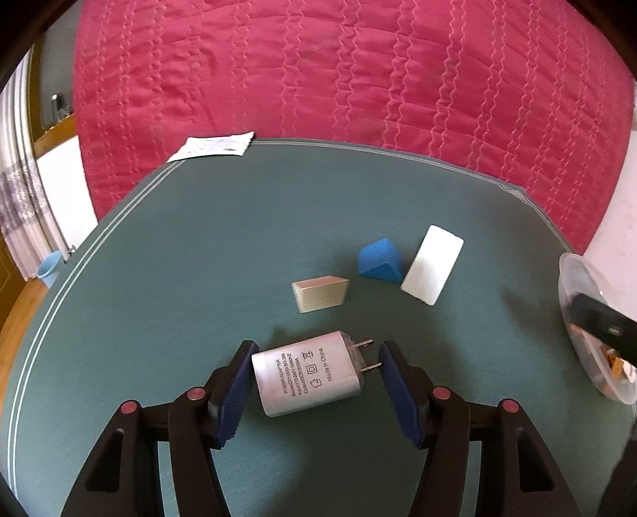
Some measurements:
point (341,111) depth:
0.415 metres.
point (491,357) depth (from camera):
0.143 metres.
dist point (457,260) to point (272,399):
0.211 metres.
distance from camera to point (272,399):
0.090 metres.
